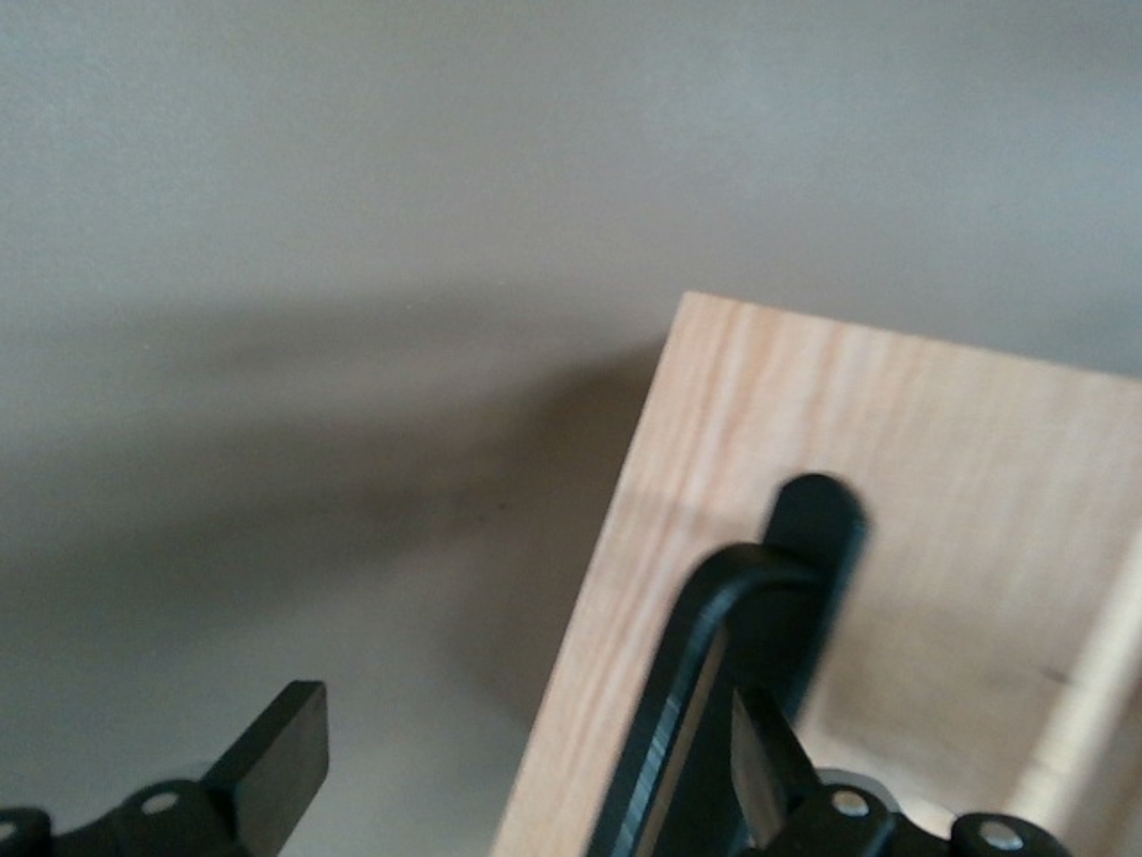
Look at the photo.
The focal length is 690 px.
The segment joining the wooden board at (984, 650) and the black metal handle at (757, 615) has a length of 49 millimetres.
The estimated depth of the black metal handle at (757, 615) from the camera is 169 millimetres.
